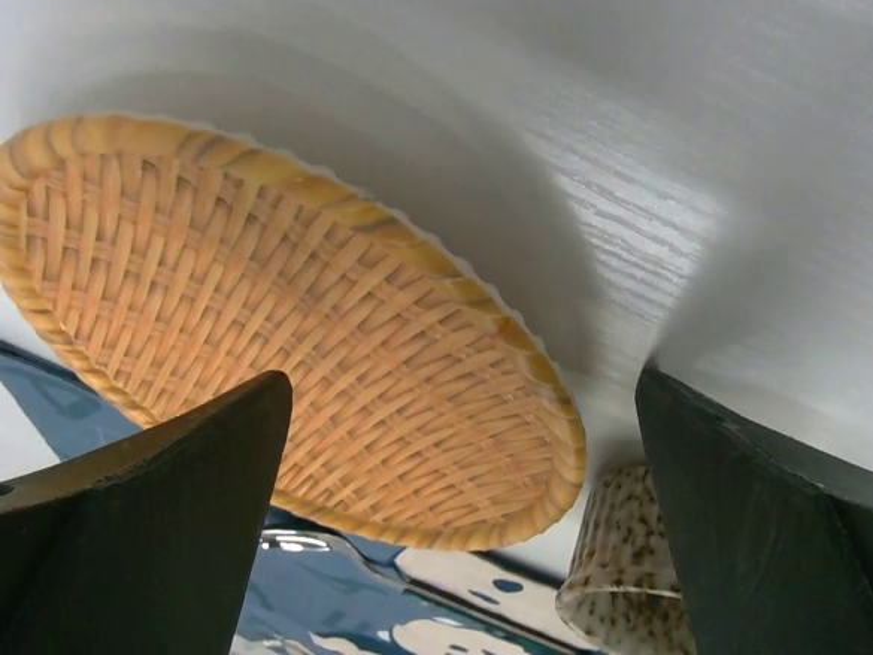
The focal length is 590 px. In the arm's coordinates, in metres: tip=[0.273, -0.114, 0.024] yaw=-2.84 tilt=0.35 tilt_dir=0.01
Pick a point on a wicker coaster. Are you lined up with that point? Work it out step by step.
Wicker coaster: at (184, 260)
Going straight down, the gripper lands at: (463, 380)
Error right in the picture ≈ -0.077 m
Error up in the picture ≈ 0.019 m
Picture right, in the arm's axes = (cos(yaw), sin(yaw)) = (cos(-2.84), sin(-2.84)) = (-0.955, -0.297)
Picture up, in the arm's axes = (-sin(yaw), cos(yaw)) = (0.297, -0.955)
Move = error right × picture right + error up × picture up = -0.077 × (-0.955, -0.297) + 0.019 × (0.297, -0.955) = (0.079, 0.005) m
Goal = tip + move = (0.273, -0.114) + (0.079, 0.005) = (0.352, -0.109) m
Length of the move = √(0.079² + 0.005²) = 0.079 m
Lined up (within 0.02 m)? 0.079 ≥ 0.02, so no
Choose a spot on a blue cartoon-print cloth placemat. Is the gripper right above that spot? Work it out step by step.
Blue cartoon-print cloth placemat: at (314, 603)
Going straight down, the gripper lands at: (463, 380)
Error right in the picture ≈ -0.125 m
Error up in the picture ≈ -0.342 m
Picture right, in the arm's axes = (cos(yaw), sin(yaw)) = (cos(-2.84), sin(-2.84)) = (-0.955, -0.297)
Picture up, in the arm's axes = (-sin(yaw), cos(yaw)) = (0.297, -0.955)
Move = error right × picture right + error up × picture up = -0.125 × (-0.955, -0.297) + (-0.342) × (0.297, -0.955) = (0.018, 0.364) m
Goal = tip + move = (0.273, -0.114) + (0.018, 0.364) = (0.291, 0.250) m
Length of the move = √(0.018² + 0.364²) = 0.364 m
Lined up (within 0.02 m)? 0.364 ≥ 0.02, so no
